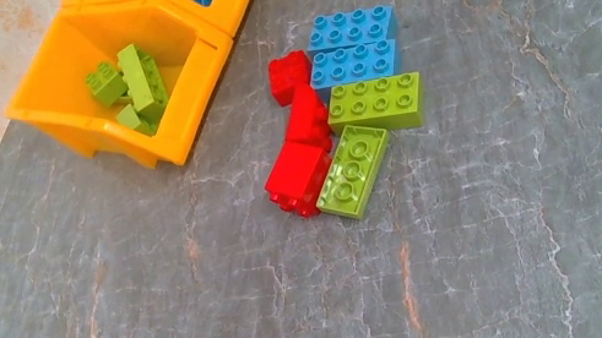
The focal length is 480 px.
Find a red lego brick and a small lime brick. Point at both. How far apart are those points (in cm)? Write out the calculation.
Red lego brick: at (289, 70), depth ≈ 37.3 cm
Small lime brick: at (361, 150), depth ≈ 33.8 cm
Gap across the image ≈ 8.4 cm
Depth gap = 37.3 - 33.8 = 3.5 cm
Distance = √(gap across the image² + depth gap²) = √(8.4² + 3.5²) = 9.1 cm
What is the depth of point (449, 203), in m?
0.305
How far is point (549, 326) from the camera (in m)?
0.257
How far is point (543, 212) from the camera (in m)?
0.278
